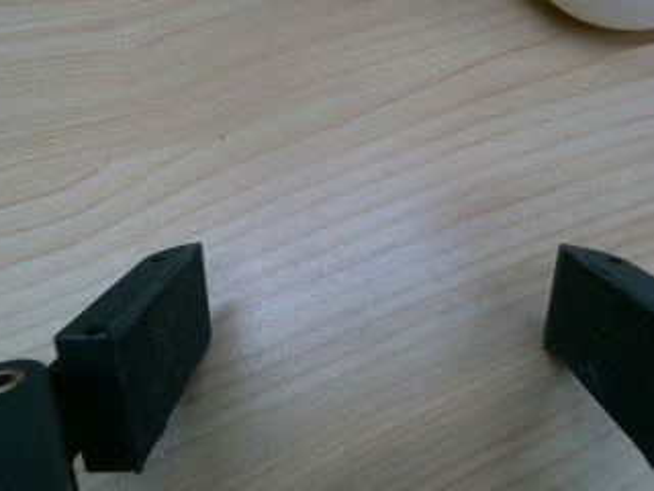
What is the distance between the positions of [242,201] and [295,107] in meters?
0.037

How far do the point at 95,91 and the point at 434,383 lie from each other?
0.135m

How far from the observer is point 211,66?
0.148m

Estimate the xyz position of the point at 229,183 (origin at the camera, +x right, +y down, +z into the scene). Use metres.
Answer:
(-0.027, -0.018, 0.126)

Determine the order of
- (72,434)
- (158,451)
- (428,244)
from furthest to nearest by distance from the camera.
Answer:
(428,244)
(158,451)
(72,434)

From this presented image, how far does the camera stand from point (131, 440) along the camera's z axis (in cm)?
6.3

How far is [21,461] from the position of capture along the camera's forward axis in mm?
45

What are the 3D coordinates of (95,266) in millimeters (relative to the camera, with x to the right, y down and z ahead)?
(-60, 6, 115)

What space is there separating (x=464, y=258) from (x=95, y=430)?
8.8 centimetres

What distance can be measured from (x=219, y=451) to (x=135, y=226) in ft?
0.203

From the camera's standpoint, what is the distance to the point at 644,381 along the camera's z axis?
63 millimetres

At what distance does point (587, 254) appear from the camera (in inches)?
3.14

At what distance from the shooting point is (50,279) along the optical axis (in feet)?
0.372

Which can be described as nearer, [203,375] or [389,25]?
[203,375]

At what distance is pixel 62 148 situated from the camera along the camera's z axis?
13.3 centimetres

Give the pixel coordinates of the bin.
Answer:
[638, 9]

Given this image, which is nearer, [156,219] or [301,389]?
[301,389]

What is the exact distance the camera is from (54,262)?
0.116 metres
